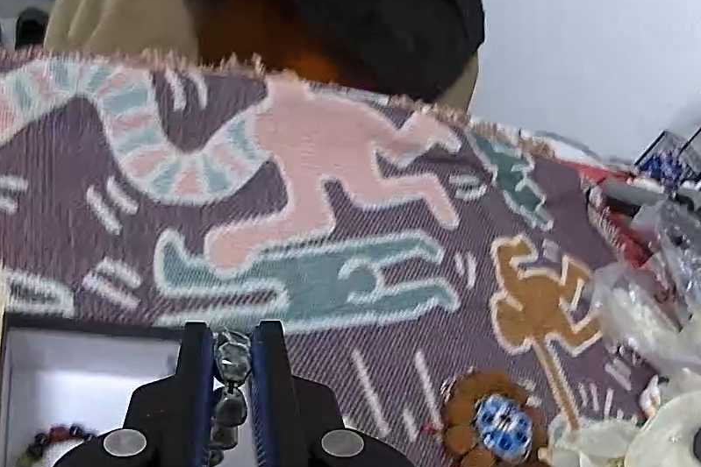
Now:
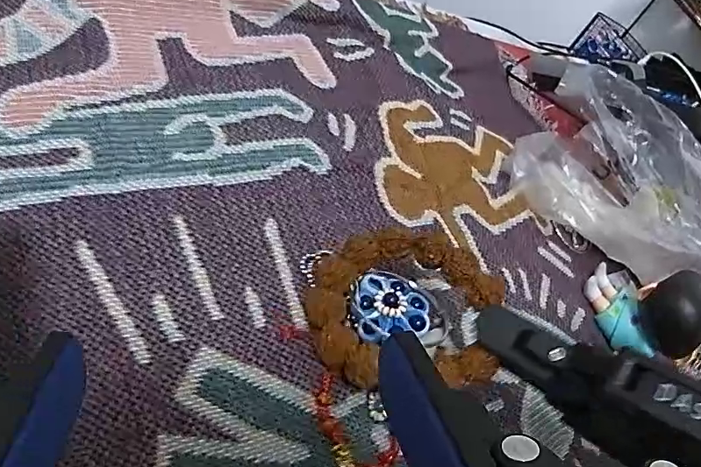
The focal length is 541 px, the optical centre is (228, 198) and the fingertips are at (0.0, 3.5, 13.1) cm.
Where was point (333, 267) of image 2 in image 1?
[464, 391]
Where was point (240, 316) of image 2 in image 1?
[400, 432]
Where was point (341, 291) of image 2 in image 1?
[470, 410]
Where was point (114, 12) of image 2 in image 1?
[287, 155]
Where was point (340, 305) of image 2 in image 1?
[468, 420]
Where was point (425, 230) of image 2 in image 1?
[524, 356]
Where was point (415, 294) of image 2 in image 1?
[523, 414]
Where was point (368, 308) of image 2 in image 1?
[487, 423]
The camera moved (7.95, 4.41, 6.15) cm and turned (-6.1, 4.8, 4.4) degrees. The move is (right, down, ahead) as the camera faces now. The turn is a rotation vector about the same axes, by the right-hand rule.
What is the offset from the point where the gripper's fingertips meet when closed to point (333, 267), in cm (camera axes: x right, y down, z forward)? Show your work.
Same point in image 1: (464, 391)
Lens distortion: too large to triangulate
Depth ≈ 25.5 cm
Right of the camera ≈ 5.1 cm
Down from the camera ≈ 3.3 cm
Offset = (right, down, depth) - fingertips = (5.1, 3.3, 25.5) - (0.0, 3.5, 13.1) = (5.1, -0.2, 12.4) cm
Would closing now pinch that exact spot? no
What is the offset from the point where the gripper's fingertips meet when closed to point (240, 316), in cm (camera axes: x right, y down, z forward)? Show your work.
Same point in image 1: (400, 432)
Lens distortion: too large to triangulate
Depth ≈ 24.0 cm
Right of the camera = (x - centre x) · depth / focal length = (240 - 228) · 24.0 / 541 = 0.5 cm
Down from the camera = (y - centre y) · depth / focal length = (316 - 198) · 24.0 / 541 = 5.2 cm
Offset = (right, down, depth) - fingertips = (0.5, 5.2, 24.0) - (0.0, 3.5, 13.1) = (0.5, 1.7, 10.9) cm
Would closing now pinch that exact spot? no
